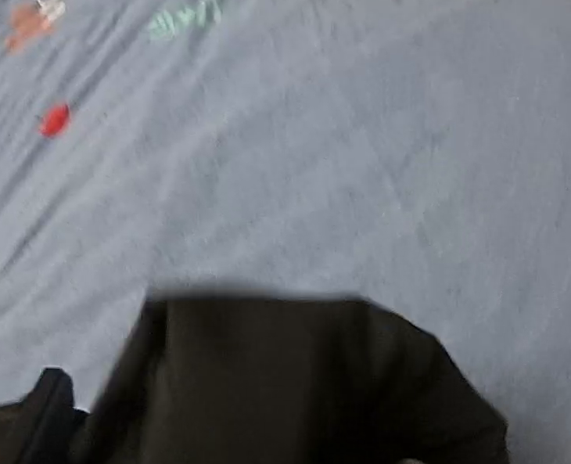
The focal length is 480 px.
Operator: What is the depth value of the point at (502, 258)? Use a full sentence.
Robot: The point at (502, 258) sits 22.0 cm from the camera.
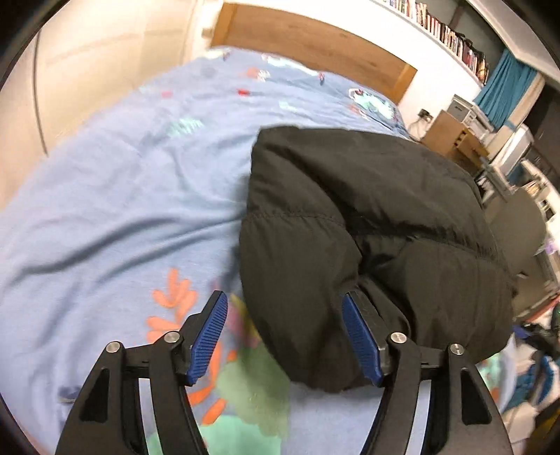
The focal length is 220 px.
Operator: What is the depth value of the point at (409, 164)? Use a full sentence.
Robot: The point at (409, 164) sits 20.4 cm from the camera.
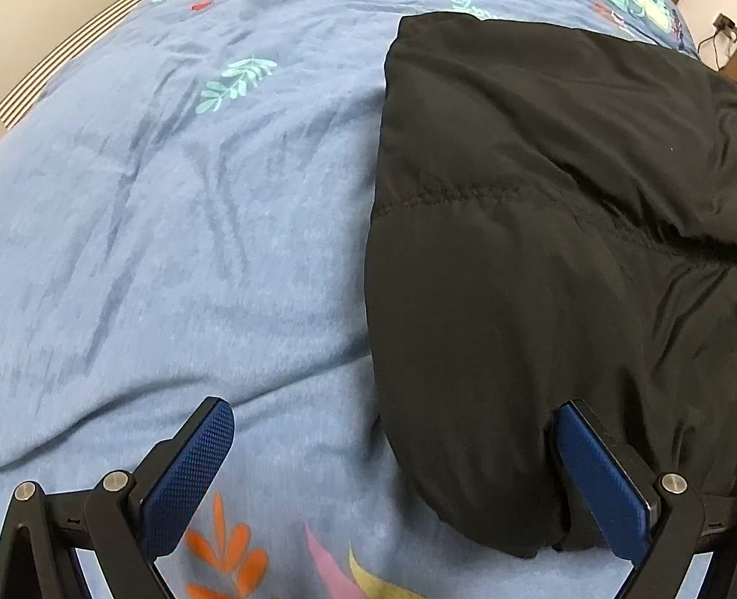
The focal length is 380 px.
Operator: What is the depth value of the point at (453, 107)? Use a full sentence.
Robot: The point at (453, 107) sits 16.3 cm from the camera.
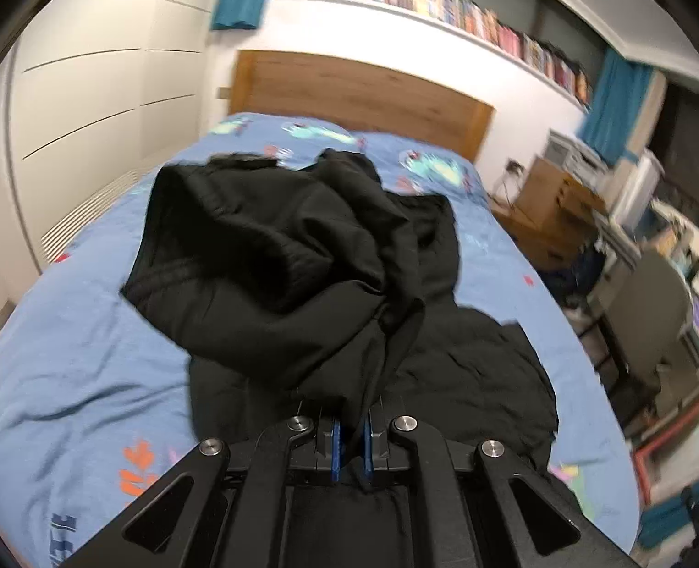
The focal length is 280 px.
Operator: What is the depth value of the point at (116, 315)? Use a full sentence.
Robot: The point at (116, 315) sits 33.8 cm from the camera.
